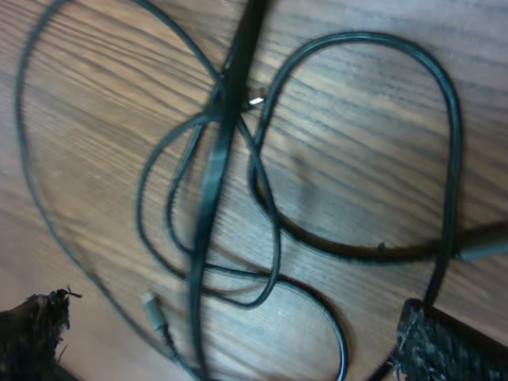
end effector lateral offset to the grey-sleeved plug at (149, 300)	6.6 cm to the left
gripper approach offset of the grey-sleeved plug at (149, 300)	13.4 cm
